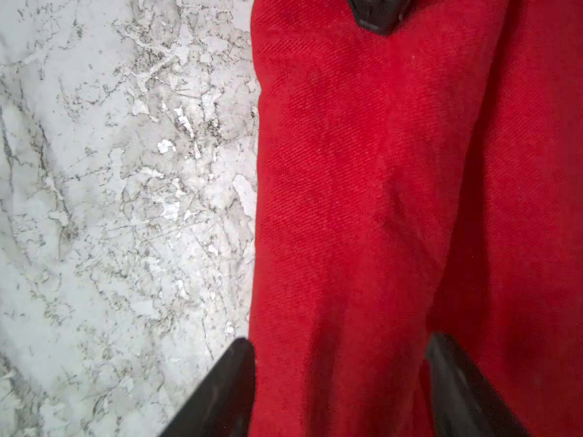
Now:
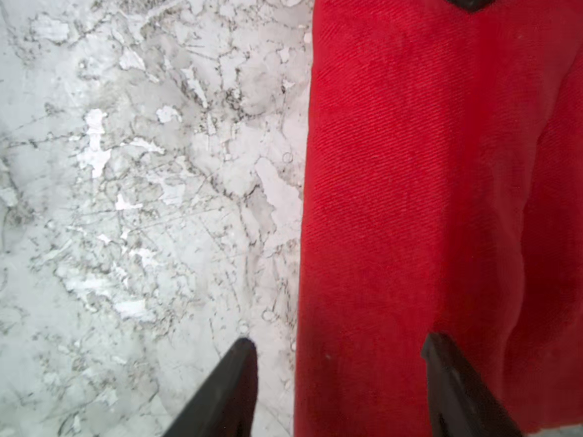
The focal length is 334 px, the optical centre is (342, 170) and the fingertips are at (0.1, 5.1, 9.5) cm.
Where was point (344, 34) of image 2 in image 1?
[270, 75]
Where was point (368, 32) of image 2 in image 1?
[288, 71]
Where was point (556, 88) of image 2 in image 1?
[478, 92]
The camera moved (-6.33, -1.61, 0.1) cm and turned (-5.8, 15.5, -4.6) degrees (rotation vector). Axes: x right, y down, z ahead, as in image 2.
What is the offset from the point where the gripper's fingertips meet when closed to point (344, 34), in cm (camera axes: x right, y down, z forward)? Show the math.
In image 1: (270, 75)
Lens distortion: small
Corrected for the turn = (270, 75) rotated by (5.8, -15.5, 4.6) degrees = (173, 15)
Shift in x = 173 - 344 = -171 px
Pixels from centre = 173 - 342 = -169 px
Depth = (focal length * move right - pixels from centre * move ahead) / shift = (334 * (-6.33) - (-169) * 0.1) / (-171) = (-2114.22 - (-16.9)) / (-171) = -2097.32 / (-171) = 12.3 cm
Right of the camera ~ 0.1 cm
Down from the camera ~ -4.6 cm
Offset = (right, down, depth) - fingertips = (0.1, -4.6, 12.3) - (0.1, 5.1, 9.5) = (0.0, -9.7, 2.8) cm
Is that point where the fingertips would close? no
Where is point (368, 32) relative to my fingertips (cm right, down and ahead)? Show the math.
In image 1: (288, 71)
Lens distortion: small
Corrected for the turn = (288, 71) rotated by (5.8, -15.5, 4.6) degrees = (195, 14)
Shift in x = 195 - 368 = -173 px
Pixels from centre = 195 - 342 = -147 px
Depth = (focal length * move right - pixels from centre * move ahead) / shift = (334 * (-6.33) - (-147) * 0.1) / (-173) = (-2114.22 - (-14.7)) / (-173) = -2099.52 / (-173) = 12.1 cm
Right of the camera ~ 0.9 cm
Down from the camera ~ -4.7 cm
Offset = (right, down, depth) - fingertips = (0.9, -4.7, 12.1) - (0.1, 5.1, 9.5) = (0.8, -9.8, 2.6) cm
Is that point where the fingertips would close? no
